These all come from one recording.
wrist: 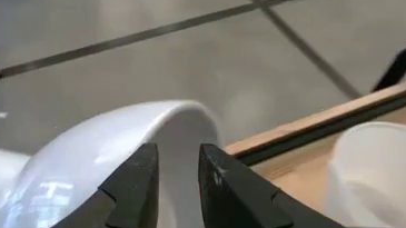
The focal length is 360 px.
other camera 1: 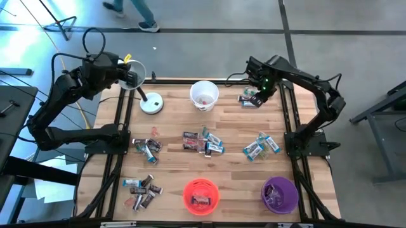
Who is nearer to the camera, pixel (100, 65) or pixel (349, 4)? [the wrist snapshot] pixel (100, 65)
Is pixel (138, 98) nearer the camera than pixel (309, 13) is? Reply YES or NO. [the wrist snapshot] YES
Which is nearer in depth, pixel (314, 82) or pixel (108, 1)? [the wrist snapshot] pixel (314, 82)
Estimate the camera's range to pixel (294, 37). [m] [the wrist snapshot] around 2.20 m
